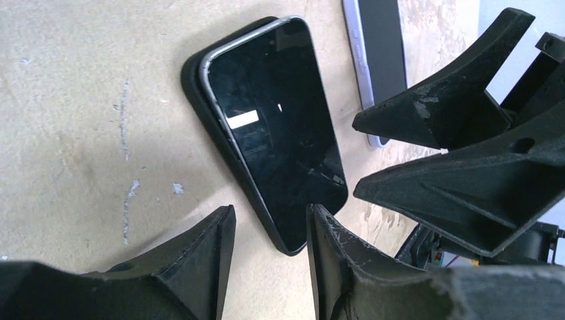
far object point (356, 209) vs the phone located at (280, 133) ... Point (356, 209).
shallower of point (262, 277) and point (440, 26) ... Point (262, 277).
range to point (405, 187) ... 15 cm.
